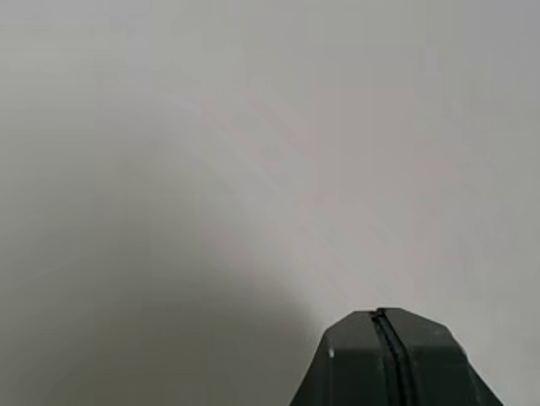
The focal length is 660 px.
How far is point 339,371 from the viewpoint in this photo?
6.8 cm

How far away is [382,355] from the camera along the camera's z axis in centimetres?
7.1

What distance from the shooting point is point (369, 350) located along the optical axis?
7.1 cm

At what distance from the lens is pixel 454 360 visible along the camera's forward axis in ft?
0.224

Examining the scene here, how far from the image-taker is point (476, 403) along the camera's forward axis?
0.064m
